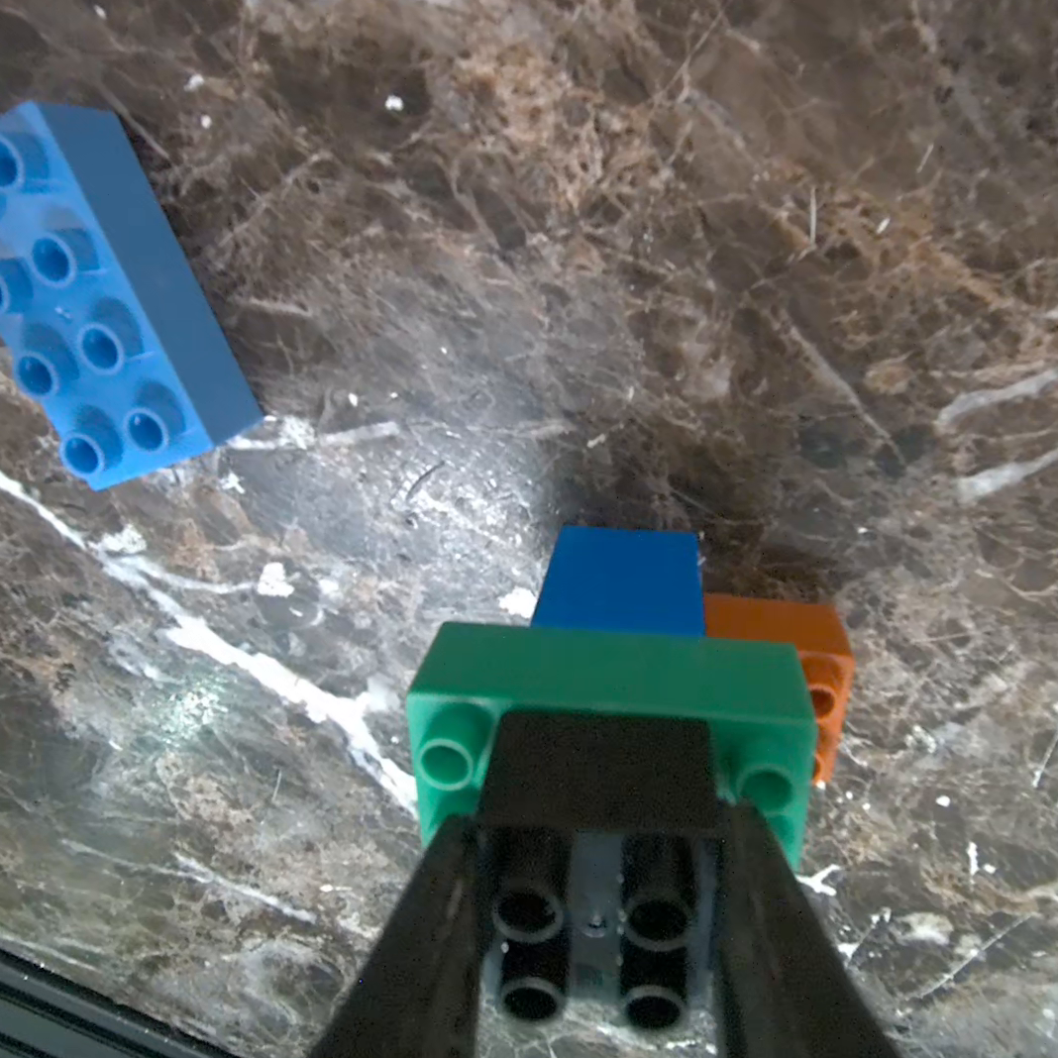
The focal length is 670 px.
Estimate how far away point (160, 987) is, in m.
0.234
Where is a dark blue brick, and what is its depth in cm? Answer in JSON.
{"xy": [622, 581], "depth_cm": 13.5}
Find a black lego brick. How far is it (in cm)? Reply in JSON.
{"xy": [592, 916], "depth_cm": 8.8}
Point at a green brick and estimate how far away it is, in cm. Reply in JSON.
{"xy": [612, 688], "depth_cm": 10.4}
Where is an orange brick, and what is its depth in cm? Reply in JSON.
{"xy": [788, 622], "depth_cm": 14.9}
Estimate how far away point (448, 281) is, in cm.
14.0
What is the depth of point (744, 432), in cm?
14.5
